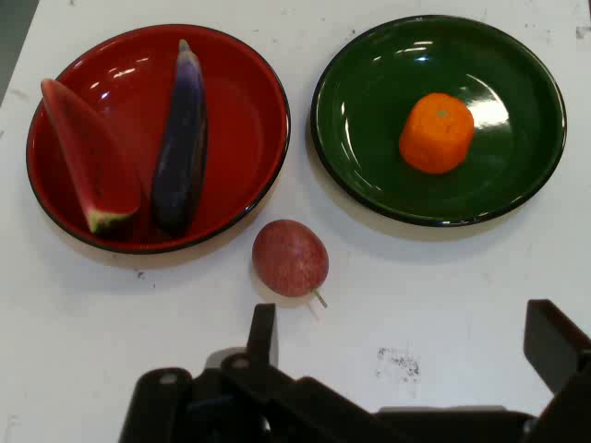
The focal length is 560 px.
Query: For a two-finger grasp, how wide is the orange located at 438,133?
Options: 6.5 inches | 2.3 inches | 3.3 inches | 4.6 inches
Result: 2.3 inches
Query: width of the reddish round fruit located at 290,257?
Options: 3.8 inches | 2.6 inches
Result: 2.6 inches
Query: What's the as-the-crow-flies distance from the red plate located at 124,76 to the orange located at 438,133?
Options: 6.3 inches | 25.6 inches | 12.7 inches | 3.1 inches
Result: 12.7 inches
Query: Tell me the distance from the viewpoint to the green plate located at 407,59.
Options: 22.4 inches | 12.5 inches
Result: 22.4 inches
